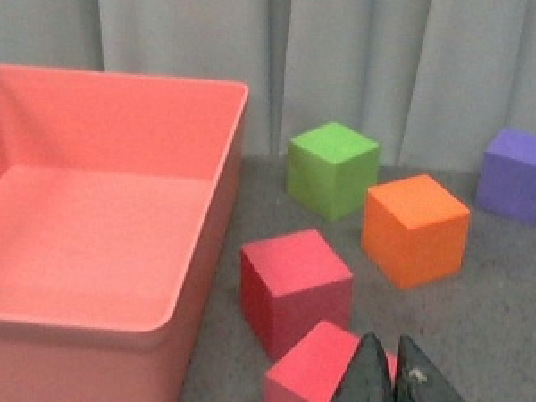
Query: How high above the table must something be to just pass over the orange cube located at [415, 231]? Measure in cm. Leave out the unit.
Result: 6.2
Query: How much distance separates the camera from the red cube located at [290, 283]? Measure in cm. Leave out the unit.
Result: 46.7
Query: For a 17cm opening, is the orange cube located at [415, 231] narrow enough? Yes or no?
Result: yes
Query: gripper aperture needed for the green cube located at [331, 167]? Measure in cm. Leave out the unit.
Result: 8.2
